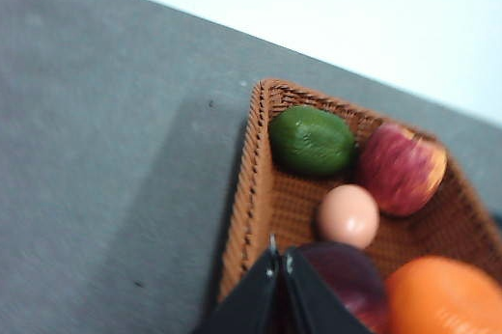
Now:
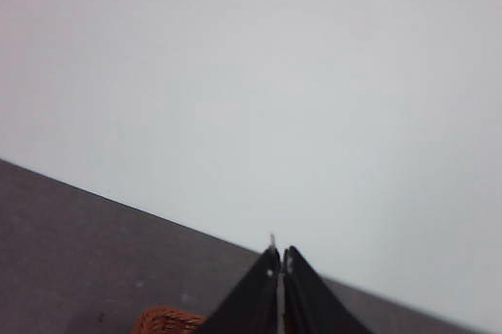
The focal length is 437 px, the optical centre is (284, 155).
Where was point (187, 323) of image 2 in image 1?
[307, 97]
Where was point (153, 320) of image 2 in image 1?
[270, 92]
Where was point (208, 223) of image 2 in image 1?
[302, 40]
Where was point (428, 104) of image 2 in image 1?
out of view
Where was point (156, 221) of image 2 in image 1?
[248, 38]
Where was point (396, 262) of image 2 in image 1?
out of view
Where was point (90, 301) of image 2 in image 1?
[197, 90]
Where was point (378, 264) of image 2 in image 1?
[496, 82]
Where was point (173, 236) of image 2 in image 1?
[267, 50]
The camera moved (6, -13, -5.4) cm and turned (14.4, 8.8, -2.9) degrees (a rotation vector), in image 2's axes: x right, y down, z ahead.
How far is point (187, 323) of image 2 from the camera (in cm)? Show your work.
Same point in image 1: (307, 97)
Lens distortion: small
Without the rotation = (307, 97) rotated by (-14.4, -8.8, 2.9) degrees = (240, 207)
Shift in y = 207 - 323 = -116 px
Pixels from centre = 207 - 155 = 52 px
Depth = (focal length × move down - pixels from centre × move ahead) / shift = (437 × (-13) - 52 × (-5.4)) / (-116) = (-5681 - (-280.8)) / (-116) = -5400.2 / (-116) = 46.6 cm
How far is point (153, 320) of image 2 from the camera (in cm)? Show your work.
Same point in image 1: (270, 92)
Lens distortion: small
Without the rotation = (270, 92) rotated by (-14.4, -8.8, 2.9) degrees = (202, 200)
Shift in y = 200 - 320 = -120 px
Pixels from centre = 200 - 155 = 45 px
Depth = (focal length × move down - pixels from centre × move ahead) / shift = (437 × (-13) - 45 × (-5.4)) / (-120) = (-5681 - (-243)) / (-120) = -5438 / (-120) = 45.3 cm
